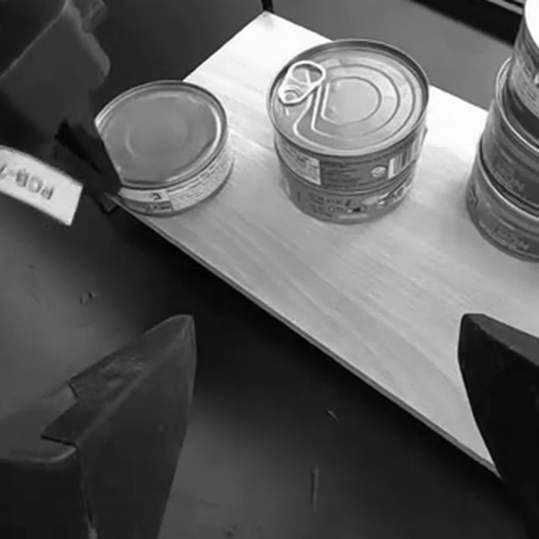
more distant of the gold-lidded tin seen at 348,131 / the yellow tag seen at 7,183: The gold-lidded tin.
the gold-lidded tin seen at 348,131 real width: 8.0 cm.
